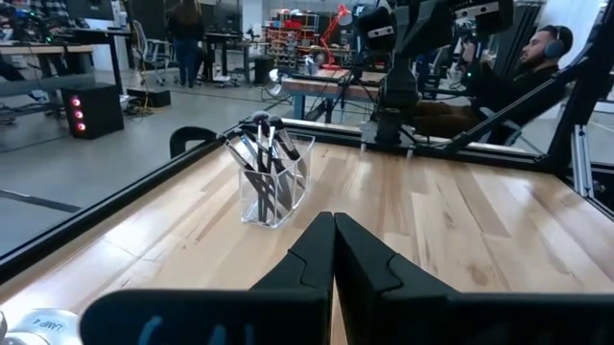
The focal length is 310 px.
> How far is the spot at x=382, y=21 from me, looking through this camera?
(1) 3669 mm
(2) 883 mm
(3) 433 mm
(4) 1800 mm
3
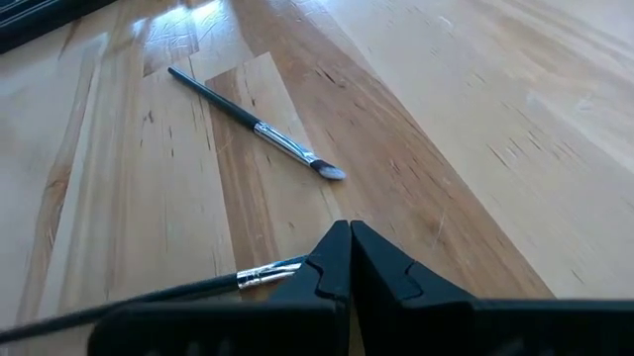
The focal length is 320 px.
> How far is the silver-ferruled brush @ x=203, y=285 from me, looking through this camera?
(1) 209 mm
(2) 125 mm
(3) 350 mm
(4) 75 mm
2
